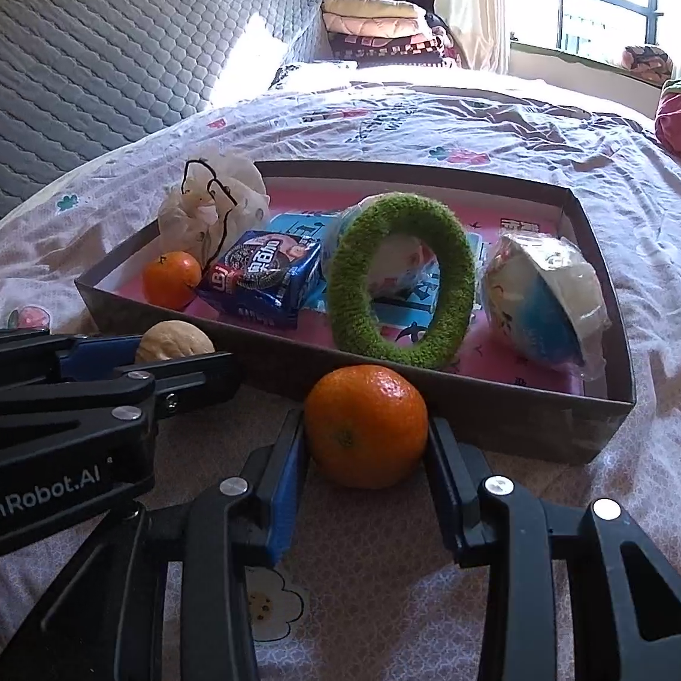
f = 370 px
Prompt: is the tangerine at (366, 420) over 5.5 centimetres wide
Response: no

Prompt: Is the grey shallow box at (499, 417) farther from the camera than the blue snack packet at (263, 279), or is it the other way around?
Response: blue snack packet

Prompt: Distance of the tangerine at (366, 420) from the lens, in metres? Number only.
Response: 0.097

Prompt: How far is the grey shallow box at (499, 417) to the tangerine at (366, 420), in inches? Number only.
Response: 2.0

